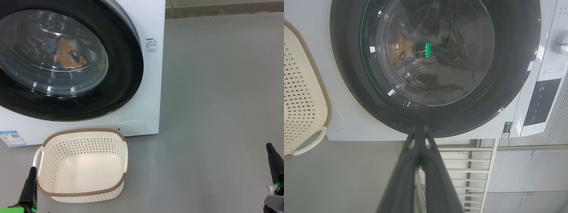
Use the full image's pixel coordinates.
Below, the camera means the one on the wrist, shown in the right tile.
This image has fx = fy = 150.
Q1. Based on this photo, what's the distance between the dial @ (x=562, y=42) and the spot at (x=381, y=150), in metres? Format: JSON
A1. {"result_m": 1.049}

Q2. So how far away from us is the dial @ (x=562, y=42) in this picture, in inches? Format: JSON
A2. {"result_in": 12.2}

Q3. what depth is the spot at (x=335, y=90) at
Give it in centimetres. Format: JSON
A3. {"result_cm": 41.2}

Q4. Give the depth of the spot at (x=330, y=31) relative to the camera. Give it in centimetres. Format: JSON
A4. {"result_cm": 29.7}

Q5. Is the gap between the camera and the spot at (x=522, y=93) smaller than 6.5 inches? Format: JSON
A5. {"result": false}

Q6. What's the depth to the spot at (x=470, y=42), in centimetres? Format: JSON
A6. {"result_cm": 34.0}

